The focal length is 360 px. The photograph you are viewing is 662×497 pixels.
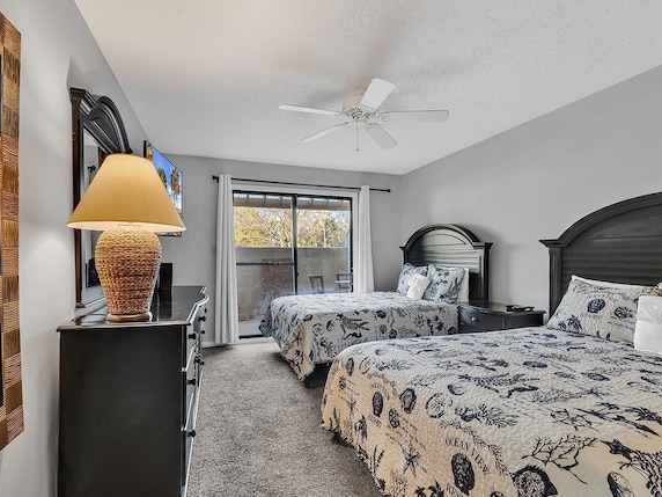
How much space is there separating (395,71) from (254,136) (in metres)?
1.88

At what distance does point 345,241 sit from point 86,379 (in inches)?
175

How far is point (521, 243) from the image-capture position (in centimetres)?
353

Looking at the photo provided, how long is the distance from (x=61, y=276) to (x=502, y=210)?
147 inches

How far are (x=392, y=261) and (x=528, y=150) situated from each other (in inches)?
107

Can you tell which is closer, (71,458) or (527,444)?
(527,444)

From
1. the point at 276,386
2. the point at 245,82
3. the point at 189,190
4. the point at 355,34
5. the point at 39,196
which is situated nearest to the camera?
the point at 39,196

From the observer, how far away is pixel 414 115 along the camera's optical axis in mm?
2730

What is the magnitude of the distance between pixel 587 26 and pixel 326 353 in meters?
2.99

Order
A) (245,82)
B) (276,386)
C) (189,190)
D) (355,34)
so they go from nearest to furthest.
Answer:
1. (355,34)
2. (245,82)
3. (276,386)
4. (189,190)

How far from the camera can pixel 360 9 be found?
184 centimetres

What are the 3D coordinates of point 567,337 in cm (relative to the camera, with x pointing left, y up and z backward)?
(-154, -58, -232)

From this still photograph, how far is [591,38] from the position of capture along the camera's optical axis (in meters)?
2.09

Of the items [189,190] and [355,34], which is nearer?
[355,34]

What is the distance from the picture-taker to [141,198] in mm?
1476

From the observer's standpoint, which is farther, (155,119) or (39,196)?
(155,119)

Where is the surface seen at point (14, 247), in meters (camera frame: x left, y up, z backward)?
(0.97, 0.00, -1.11)

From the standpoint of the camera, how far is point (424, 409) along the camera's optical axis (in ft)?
4.71

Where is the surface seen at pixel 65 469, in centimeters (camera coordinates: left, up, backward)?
(105, -87, -143)

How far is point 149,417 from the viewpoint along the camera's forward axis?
4.89 feet

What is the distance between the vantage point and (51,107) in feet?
4.74

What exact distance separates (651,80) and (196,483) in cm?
386

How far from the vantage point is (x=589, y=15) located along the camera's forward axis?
188 cm
